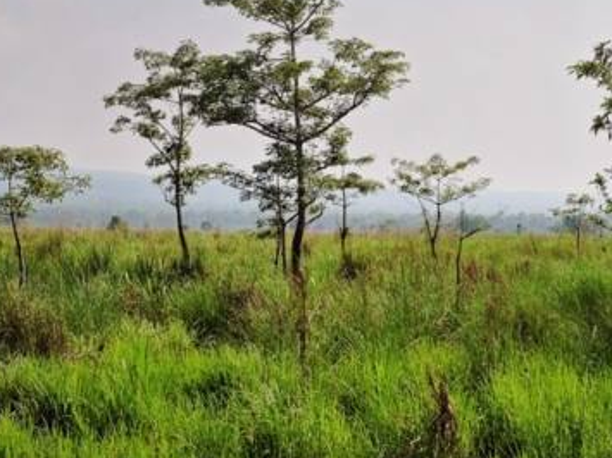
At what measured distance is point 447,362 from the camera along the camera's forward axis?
19.8 ft

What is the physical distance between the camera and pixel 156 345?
6640mm

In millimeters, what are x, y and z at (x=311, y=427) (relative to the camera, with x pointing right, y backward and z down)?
(23, -4313, 1205)

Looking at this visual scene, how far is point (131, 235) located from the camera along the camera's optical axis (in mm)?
16350

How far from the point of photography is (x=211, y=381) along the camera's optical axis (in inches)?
231

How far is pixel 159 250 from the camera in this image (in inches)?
511

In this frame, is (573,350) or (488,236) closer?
(573,350)

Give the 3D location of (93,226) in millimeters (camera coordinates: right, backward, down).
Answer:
(-5587, -17945, -72)

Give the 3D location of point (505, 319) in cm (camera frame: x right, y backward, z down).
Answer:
(204, -738, 92)

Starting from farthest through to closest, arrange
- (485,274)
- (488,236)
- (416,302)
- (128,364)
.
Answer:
(488,236)
(485,274)
(416,302)
(128,364)

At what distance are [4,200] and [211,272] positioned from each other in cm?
358

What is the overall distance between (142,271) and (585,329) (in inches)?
257

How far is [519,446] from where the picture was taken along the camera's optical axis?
15.6 ft

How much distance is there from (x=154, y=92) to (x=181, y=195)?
203cm

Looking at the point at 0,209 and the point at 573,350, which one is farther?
the point at 0,209

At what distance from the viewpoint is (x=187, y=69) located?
41.1 ft

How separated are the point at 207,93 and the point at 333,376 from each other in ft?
19.6

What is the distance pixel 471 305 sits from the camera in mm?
7831

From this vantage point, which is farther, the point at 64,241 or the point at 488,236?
the point at 488,236

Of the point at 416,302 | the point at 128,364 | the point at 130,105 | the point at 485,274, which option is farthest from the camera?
the point at 130,105

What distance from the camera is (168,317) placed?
804 cm

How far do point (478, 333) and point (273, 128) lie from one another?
485 cm

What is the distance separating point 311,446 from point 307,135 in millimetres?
6868
